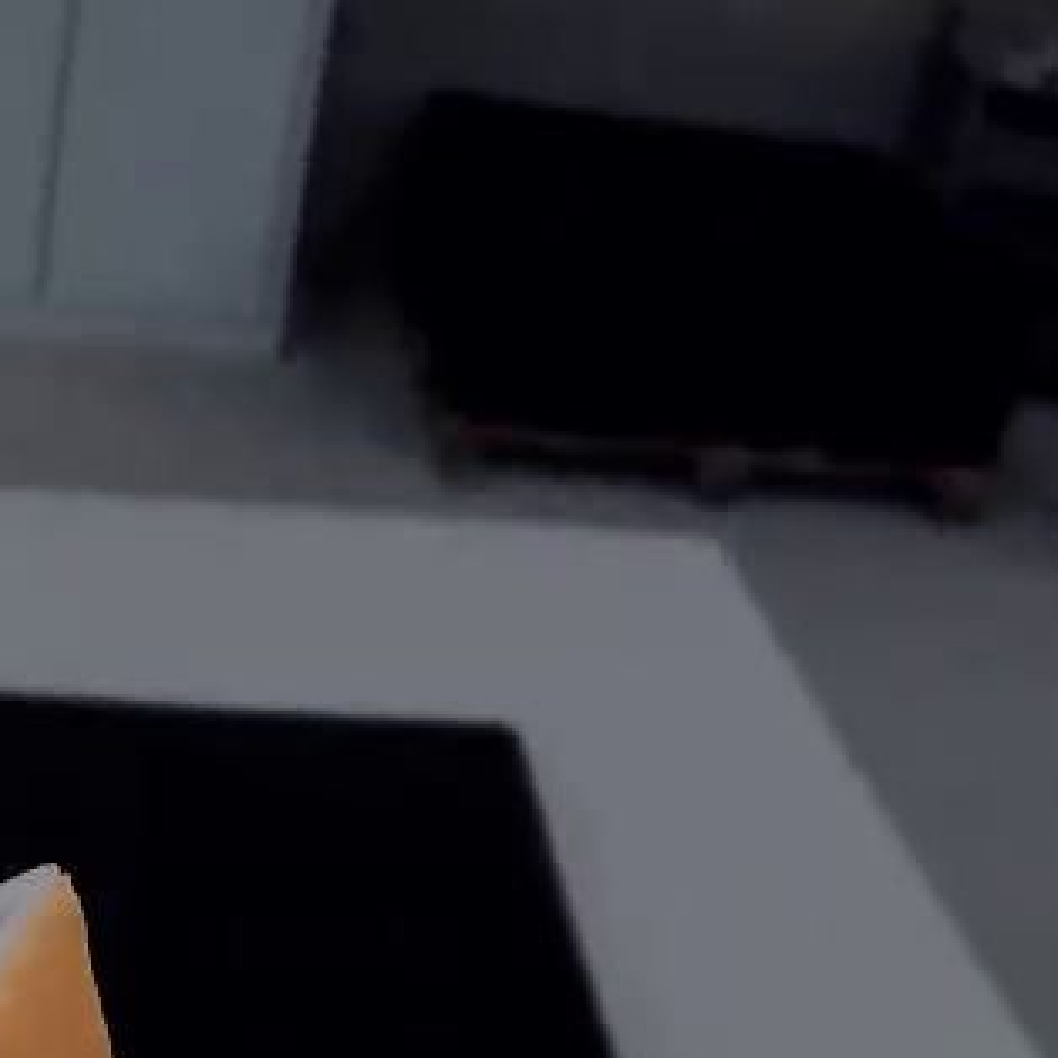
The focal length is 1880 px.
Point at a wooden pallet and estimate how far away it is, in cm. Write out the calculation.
Pixel: (716, 473)
Edges: (436, 445), (989, 502)
Size in the image = sqrt((989 - 436)**2 + (502 - 445)**2) = 556 px
True size ~ 98.5 cm
Distance from the camera = focal length * true size / size in the image = 1880 * 98.5 / 556 = 333.1 cm
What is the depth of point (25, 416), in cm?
289.4
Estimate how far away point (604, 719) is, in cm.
93.9
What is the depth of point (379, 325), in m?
3.657
